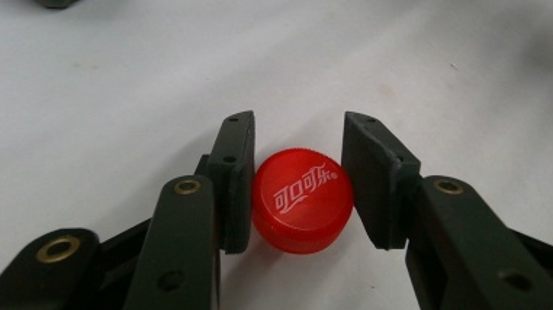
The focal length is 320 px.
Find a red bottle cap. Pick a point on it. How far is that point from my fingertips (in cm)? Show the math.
Where the fingertips would meet: at (304, 157), depth: about 11.4 cm
Red bottle cap: at (302, 200), depth: about 8.7 cm
Ahead = object depth - fingertip depth = 8.7 - 11.4 = -2.7 cm
Right of the fingertips: about -0.3 cm
Down from the fingertips: about 1.0 cm
Straight-line distance = sqrt(ahead^2 + right^2 + down^2) = sqrt((-2.7)^2 + (-0.3)^2 + 1.0^2) = 2.9 cm
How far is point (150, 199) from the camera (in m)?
0.10
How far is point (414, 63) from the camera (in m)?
0.16
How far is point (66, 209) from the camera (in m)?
0.10
